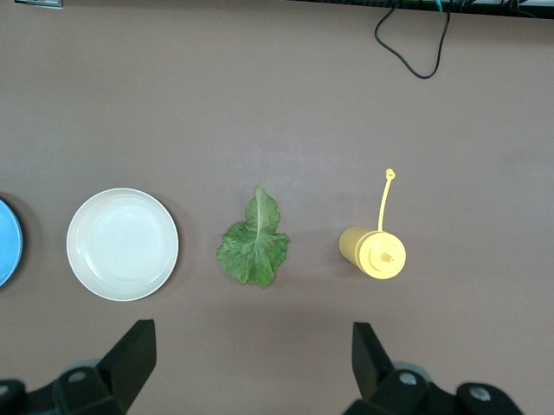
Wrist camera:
<question>Splitting the image down the middle and listing items per half, on which half's list, left or right, does the cream-white plate seen at (122, 233) not appear?</question>
<answer>Right.</answer>
<question>To get the cream-white plate seen at (122, 233) out of the picture by the longest sideways route, do I slide it right or left?</question>
<answer>Right.</answer>
<question>If the image were flipped left-to-right, on which side of the yellow bottle seen at (376, 251) would the green lettuce leaf be, right or left?</question>
<answer>Right.</answer>
<question>Moving the center of a region of interest from the green lettuce leaf over to the yellow bottle seen at (376, 251), is the horizontal move to the left or right?</question>
<answer>Right.</answer>
